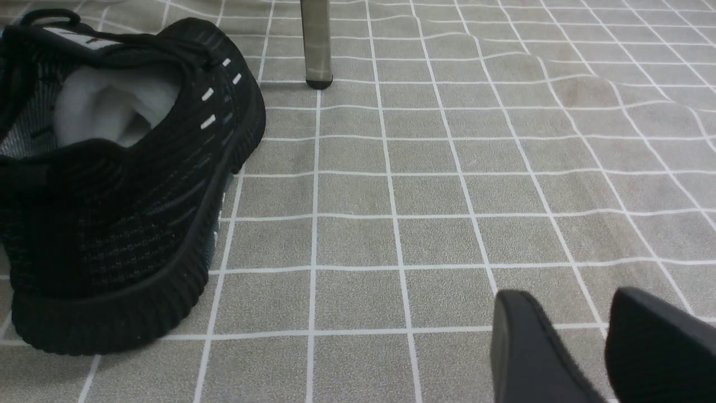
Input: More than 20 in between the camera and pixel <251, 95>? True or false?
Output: False.
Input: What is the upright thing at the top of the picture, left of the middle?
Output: A metal leg with a dark foot
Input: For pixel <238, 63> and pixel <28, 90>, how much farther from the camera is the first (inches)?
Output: About 2.9 in.
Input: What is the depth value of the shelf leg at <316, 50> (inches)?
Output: About 14.8 in.
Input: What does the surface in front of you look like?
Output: It is a grey, slightly wrinkled covering with a grid of white lines.
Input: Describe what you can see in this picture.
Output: A black shoe-like item with something whitish inside it sits at the left on a grey surface with a white grid pattern, with a metal leg at the top and dark gripper fingers at the bottom right.
